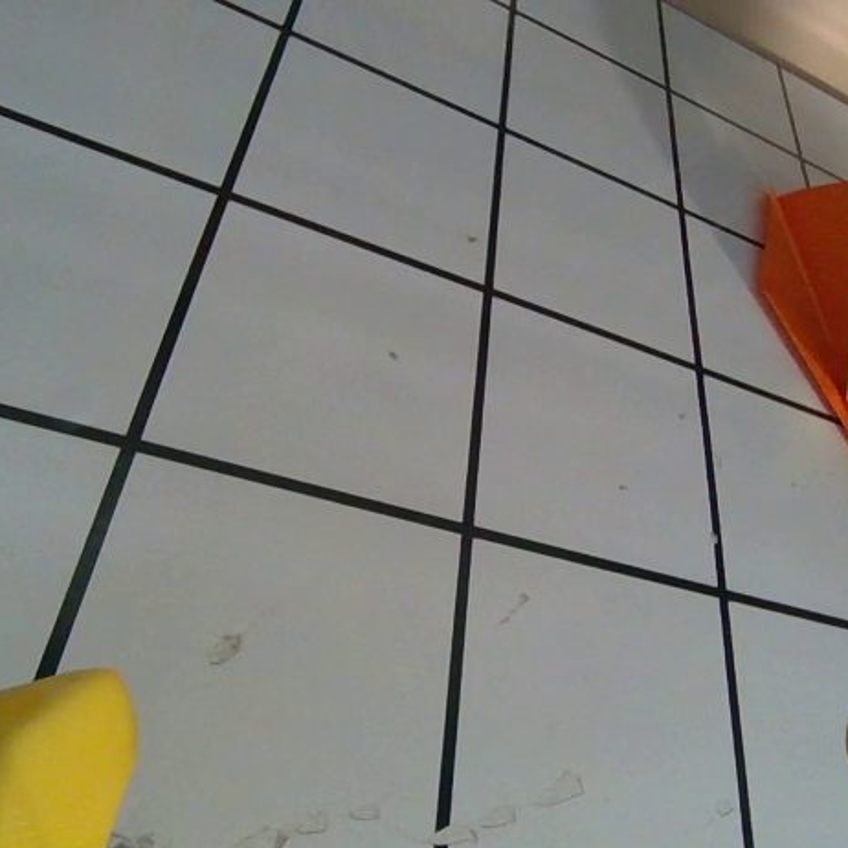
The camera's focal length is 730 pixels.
Distance from the fingertips to the orange paper at [843, 243]: fourteen inches.
